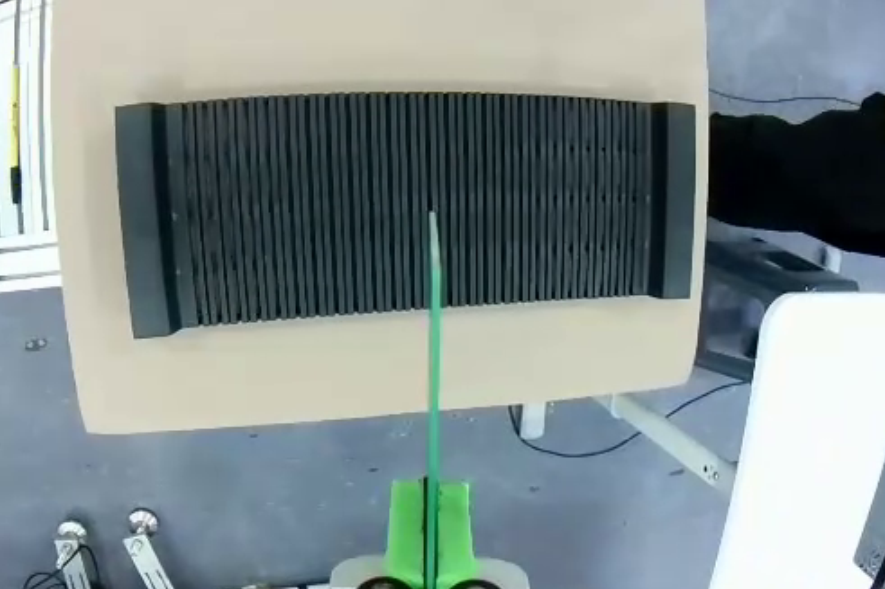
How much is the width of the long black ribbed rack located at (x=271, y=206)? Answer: 17.6 centimetres
